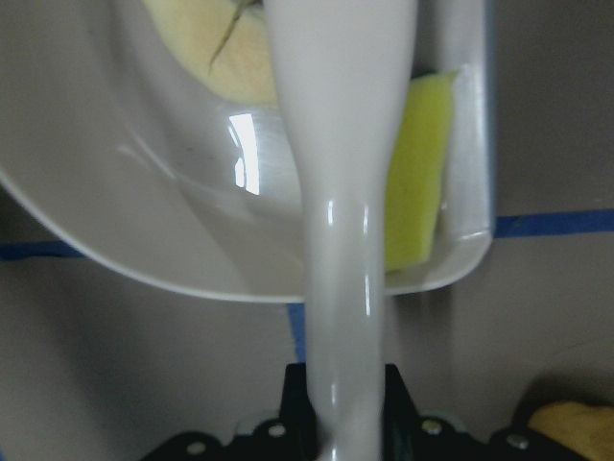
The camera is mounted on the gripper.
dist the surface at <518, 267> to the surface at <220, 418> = 181 mm.
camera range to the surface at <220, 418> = 254 mm.
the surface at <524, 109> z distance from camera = 166 mm.
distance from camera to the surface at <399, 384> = 140 mm.
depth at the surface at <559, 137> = 168 mm.
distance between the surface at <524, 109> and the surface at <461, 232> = 53 mm.
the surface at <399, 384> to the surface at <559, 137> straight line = 110 mm.
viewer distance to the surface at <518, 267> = 191 mm.
